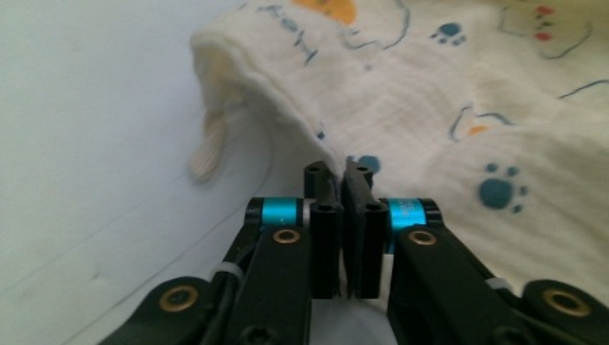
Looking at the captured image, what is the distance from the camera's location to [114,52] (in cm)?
14.5

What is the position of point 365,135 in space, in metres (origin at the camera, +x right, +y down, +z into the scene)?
(0.022, -0.013, 0.112)

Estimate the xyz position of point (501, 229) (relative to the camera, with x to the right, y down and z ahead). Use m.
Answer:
(0.060, 0.017, 0.094)

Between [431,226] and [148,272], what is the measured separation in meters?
0.087

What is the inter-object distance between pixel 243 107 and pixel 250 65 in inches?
1.63

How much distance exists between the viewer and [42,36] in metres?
0.147

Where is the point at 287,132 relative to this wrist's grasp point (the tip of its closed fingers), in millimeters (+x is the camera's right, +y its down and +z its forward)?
(-16, -22, 4)

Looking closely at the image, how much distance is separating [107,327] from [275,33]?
0.101 m

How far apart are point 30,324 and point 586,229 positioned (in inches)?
6.57

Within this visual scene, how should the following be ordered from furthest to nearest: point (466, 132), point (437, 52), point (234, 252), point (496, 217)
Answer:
point (437, 52) → point (466, 132) → point (496, 217) → point (234, 252)

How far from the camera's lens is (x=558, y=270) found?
90 millimetres

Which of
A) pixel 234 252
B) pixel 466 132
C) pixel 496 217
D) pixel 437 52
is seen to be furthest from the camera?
pixel 437 52

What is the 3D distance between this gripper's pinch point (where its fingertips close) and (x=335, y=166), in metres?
0.023

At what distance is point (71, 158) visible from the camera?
11.7 cm

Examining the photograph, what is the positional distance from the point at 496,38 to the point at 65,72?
0.208 m

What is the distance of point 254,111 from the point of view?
0.127 m

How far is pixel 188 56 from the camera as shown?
146 millimetres

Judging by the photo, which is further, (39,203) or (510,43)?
(510,43)

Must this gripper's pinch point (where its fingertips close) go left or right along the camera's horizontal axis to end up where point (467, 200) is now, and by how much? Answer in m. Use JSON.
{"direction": "right", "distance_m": 0.041}

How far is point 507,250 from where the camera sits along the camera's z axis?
93mm

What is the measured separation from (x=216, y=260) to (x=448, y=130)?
0.312 ft

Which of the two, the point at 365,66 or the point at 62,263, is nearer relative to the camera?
the point at 62,263

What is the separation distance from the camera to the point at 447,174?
0.328ft

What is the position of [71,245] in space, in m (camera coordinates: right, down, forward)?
(-0.077, 0.024, 0.102)

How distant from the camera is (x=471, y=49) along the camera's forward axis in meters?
0.151

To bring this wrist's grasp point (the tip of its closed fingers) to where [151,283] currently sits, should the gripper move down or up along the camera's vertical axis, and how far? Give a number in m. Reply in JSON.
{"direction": "down", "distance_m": 0.028}

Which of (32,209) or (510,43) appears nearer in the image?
(32,209)
